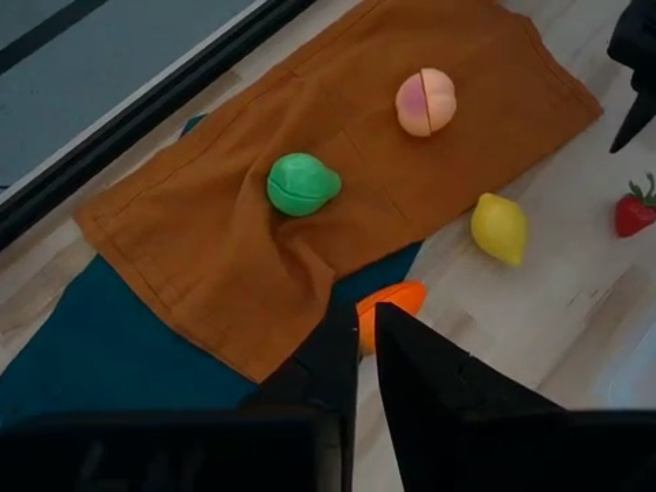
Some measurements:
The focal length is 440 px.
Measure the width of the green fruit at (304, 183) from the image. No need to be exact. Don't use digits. two inches
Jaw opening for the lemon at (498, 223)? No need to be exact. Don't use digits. two inches
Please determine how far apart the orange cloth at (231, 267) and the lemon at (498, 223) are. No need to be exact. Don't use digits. eight inches
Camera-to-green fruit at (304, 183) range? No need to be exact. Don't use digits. thirteen inches
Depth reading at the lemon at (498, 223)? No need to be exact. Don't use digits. fourteen inches
